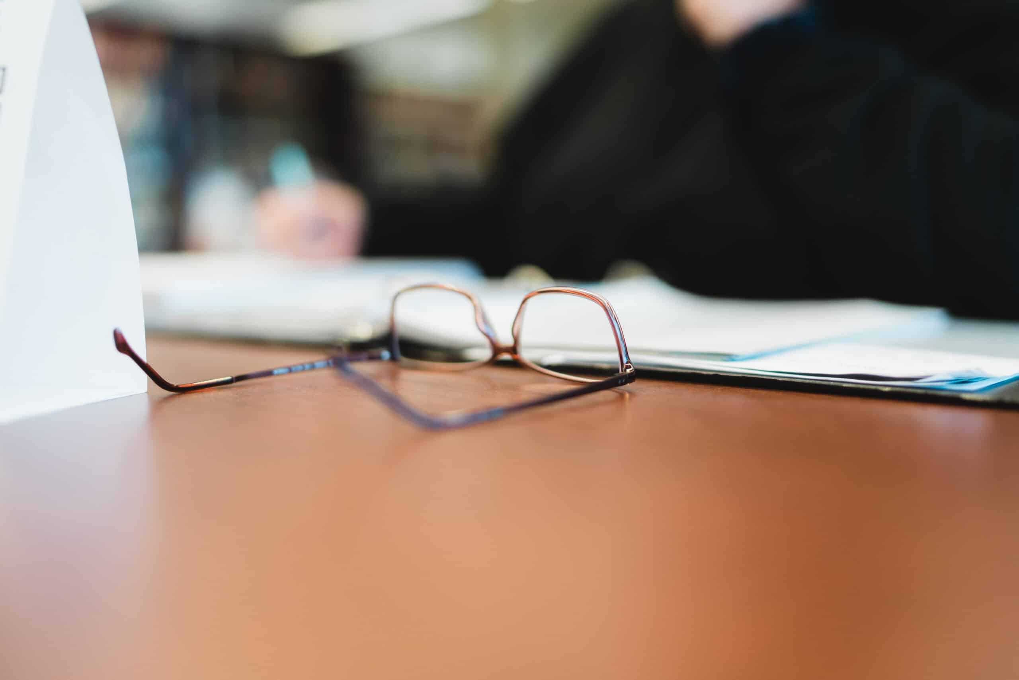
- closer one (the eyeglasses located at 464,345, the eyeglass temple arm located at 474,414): the eyeglass temple arm
